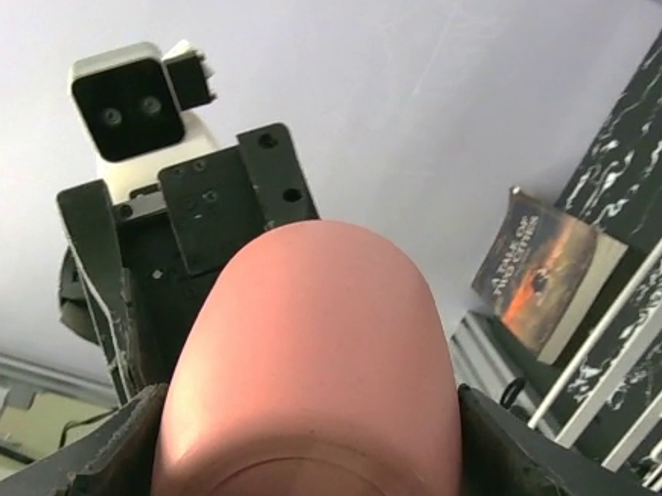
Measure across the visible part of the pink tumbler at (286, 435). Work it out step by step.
Actual size ≈ 5.6 cm
Endpoints: (162, 415), (460, 464)
Size in pixels = √((460 - 162)² + (464 - 415)²) = 302 px
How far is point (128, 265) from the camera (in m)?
0.261
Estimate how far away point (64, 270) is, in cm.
32.5
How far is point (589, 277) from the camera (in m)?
0.600
